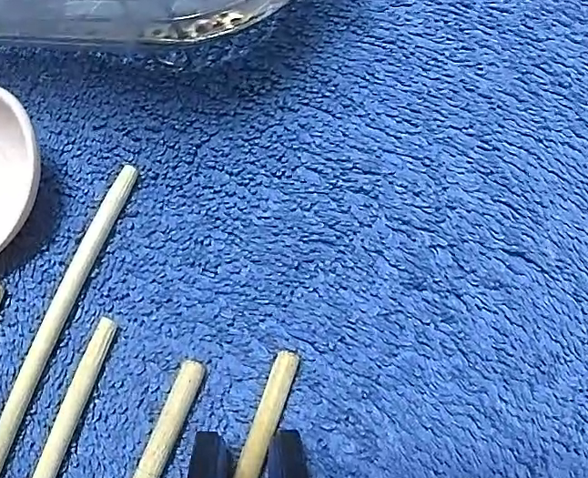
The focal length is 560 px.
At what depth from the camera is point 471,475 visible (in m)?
0.108

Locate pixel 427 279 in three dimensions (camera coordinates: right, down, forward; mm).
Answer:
(30, 9, 124)

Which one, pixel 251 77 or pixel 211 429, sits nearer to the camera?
pixel 211 429

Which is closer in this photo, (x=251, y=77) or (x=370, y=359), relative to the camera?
(x=370, y=359)

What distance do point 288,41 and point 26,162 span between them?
0.077 meters

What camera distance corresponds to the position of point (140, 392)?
0.388 feet

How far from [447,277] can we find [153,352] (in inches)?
2.71

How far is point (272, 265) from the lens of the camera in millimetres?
127

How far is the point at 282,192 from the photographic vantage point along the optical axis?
0.438 ft

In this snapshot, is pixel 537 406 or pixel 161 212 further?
pixel 161 212

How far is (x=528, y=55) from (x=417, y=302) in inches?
3.15

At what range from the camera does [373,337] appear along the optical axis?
120 mm

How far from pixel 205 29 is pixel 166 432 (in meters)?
0.094

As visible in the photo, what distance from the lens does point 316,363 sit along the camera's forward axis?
11.9cm

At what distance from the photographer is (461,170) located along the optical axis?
0.437 feet

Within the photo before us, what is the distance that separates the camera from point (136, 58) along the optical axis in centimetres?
14.8

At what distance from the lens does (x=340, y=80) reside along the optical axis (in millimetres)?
144

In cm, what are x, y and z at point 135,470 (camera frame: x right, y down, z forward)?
(-3.5, 5.0, 11.2)

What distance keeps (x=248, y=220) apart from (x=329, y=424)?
0.050 metres

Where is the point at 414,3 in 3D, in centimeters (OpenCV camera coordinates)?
(3.6, -7.0, 15.3)

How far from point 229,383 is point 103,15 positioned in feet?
0.305
